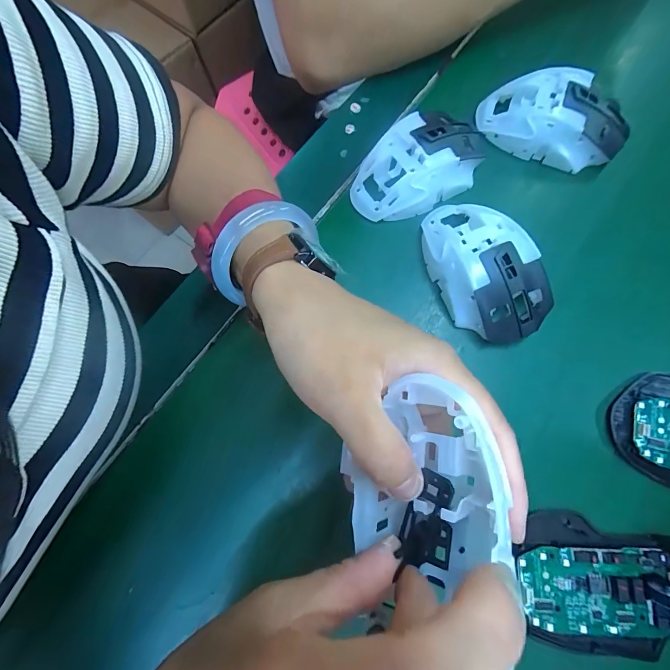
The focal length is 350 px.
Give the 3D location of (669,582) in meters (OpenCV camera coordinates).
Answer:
(0.196, 0.145, 0.206)

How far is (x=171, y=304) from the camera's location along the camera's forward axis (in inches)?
11.33

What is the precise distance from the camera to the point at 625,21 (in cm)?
32.5

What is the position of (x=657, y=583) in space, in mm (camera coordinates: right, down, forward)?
(192, 147, 209)

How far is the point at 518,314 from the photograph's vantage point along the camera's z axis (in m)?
0.247

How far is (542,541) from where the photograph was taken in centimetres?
22.5

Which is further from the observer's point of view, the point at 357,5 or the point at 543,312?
the point at 357,5

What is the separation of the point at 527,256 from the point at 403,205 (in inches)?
3.88

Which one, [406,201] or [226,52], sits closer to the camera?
[406,201]

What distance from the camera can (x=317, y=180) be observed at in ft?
0.987

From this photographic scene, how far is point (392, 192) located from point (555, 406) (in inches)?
7.82

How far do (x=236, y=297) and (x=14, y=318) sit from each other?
100 millimetres

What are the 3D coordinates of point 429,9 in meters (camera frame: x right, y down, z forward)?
(0.074, -0.256, 0.277)

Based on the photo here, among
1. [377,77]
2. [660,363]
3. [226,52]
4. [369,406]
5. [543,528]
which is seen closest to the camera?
[369,406]

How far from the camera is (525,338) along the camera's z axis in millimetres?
252

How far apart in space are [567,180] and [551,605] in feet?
1.034

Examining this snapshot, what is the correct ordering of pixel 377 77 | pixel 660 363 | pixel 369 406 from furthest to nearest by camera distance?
pixel 377 77 > pixel 660 363 > pixel 369 406

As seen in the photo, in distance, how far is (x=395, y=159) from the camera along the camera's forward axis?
270mm

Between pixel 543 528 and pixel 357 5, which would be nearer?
pixel 543 528

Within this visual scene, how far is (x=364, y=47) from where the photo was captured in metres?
0.290

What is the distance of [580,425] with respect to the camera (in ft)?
0.812

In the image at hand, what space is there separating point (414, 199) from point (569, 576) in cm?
27.2

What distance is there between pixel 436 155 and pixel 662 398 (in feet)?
0.767
